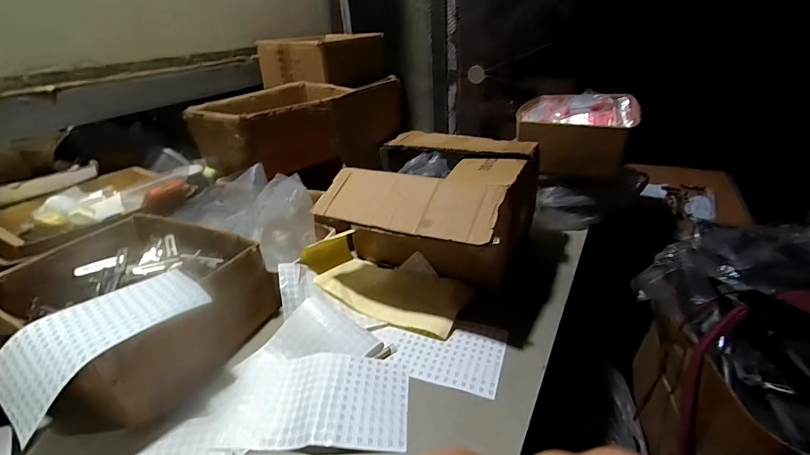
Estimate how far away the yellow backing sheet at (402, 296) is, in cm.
64.4
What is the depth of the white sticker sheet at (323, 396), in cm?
48.2
